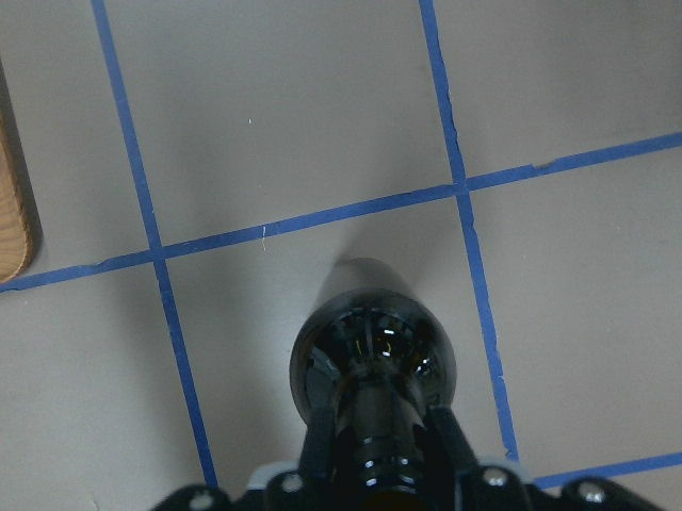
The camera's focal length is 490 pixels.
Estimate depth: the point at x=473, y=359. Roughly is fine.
380 mm from the camera.

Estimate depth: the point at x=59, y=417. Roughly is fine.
406 mm from the camera.

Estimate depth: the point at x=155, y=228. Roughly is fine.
388 mm from the camera.

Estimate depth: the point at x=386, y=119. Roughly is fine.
370 mm from the camera.

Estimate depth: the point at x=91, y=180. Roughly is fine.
388 mm from the camera.

